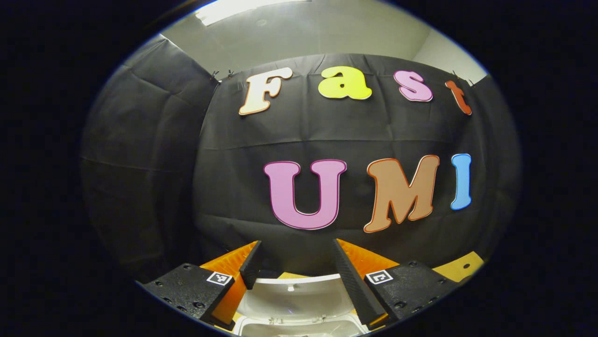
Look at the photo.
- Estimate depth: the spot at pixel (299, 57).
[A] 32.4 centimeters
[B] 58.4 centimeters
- B
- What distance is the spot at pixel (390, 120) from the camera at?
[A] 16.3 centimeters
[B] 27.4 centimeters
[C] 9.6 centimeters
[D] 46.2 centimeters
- D
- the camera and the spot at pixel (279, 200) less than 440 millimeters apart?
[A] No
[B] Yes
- A
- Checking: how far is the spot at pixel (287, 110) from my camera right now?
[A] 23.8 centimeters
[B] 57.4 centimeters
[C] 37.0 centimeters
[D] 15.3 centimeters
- B
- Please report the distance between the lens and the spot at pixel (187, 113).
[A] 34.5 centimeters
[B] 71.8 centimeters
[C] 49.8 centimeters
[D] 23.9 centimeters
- C
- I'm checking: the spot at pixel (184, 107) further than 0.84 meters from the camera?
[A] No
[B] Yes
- A
